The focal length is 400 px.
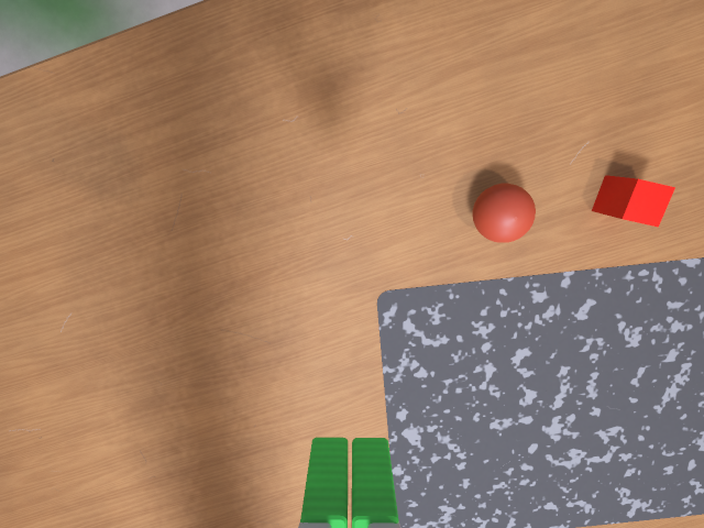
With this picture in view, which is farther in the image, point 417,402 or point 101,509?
point 101,509

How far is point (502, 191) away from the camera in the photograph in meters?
0.256

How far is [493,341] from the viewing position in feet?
1.050

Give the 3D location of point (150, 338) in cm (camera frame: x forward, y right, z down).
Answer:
(31.0, -15.6, 5.7)

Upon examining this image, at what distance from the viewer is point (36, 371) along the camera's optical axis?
1.035 feet

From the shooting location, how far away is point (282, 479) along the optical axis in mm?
352

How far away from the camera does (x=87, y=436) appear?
0.334 meters

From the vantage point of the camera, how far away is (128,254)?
29.1 cm

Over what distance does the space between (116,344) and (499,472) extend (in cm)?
34.1

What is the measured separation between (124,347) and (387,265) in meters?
0.213

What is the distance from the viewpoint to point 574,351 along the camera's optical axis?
1.066ft

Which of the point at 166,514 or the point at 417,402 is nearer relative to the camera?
the point at 417,402

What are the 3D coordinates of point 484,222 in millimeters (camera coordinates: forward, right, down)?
(261, 86, -27)

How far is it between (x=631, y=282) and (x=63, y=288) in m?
0.429

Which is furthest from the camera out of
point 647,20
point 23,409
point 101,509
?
point 101,509

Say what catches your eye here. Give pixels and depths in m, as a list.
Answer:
- ball (504,212): 0.252 m
- block (633,199): 0.257 m

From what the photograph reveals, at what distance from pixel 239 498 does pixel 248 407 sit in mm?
95

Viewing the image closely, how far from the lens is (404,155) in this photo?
10.93 inches
